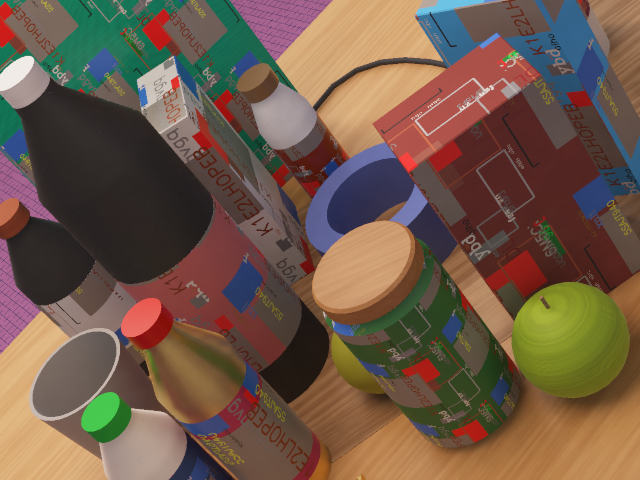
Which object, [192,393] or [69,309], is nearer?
[192,393]

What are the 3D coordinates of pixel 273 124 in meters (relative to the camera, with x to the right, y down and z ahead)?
(-0.036, -0.088, 1.039)

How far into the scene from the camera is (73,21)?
102.5 centimetres

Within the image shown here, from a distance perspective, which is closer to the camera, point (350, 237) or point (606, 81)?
point (350, 237)

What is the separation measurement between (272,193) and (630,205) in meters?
0.294

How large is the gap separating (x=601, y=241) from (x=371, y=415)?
199 millimetres

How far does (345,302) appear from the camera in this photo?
792 mm

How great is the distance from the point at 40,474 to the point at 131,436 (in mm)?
255

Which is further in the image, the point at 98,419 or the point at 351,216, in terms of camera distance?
the point at 351,216

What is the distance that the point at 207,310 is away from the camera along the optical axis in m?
0.922

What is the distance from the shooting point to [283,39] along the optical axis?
2.952 meters

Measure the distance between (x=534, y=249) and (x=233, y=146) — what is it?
0.293 metres

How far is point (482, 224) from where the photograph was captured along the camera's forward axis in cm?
83.1

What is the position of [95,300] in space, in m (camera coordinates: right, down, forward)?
(-0.173, 0.047, 1.048)

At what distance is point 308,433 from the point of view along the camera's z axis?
2.986ft

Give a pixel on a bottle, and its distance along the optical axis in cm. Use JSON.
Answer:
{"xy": [224, 399], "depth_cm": 84.7}

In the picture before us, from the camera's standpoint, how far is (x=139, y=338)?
821 millimetres

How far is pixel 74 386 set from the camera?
3.305ft
